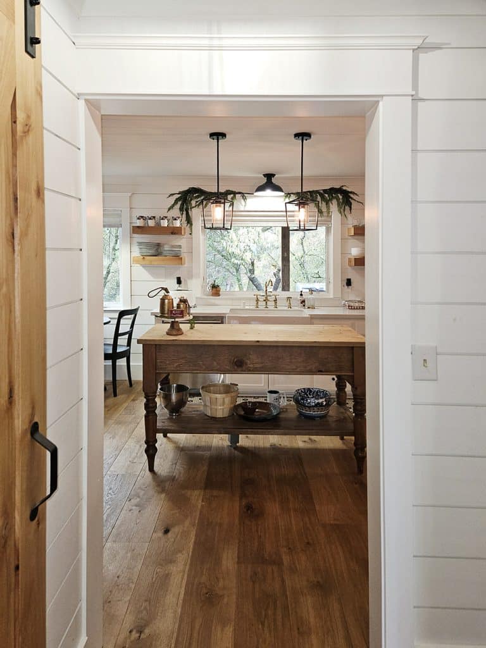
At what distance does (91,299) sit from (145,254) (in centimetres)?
438

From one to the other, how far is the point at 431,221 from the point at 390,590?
121 centimetres

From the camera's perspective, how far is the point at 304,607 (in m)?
2.08

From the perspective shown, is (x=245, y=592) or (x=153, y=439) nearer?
(x=245, y=592)

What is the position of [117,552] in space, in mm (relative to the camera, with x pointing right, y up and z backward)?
(-624, -1136, -2492)

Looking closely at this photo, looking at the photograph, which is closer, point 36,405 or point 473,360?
point 36,405

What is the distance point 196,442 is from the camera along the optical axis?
416 centimetres

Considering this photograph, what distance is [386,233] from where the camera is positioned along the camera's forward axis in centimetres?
160

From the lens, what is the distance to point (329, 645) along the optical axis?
1.86m

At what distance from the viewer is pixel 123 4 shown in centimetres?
159

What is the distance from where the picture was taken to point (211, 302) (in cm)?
608

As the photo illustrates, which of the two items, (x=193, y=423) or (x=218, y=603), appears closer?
(x=218, y=603)

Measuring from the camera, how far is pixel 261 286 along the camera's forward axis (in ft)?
20.5

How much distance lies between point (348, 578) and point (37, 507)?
1612 millimetres

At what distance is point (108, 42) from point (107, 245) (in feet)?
15.7

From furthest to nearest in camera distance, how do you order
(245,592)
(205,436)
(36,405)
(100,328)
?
(205,436)
(245,592)
(100,328)
(36,405)

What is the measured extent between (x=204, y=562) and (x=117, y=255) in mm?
4492

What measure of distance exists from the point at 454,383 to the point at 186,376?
3242 mm

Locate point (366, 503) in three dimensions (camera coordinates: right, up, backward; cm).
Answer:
(74, -108, -302)

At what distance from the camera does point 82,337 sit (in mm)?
1648

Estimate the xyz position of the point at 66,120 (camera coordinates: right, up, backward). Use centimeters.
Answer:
(-52, 60, -149)

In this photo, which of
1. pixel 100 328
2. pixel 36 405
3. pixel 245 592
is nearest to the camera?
pixel 36 405

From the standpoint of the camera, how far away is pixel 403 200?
5.24 ft
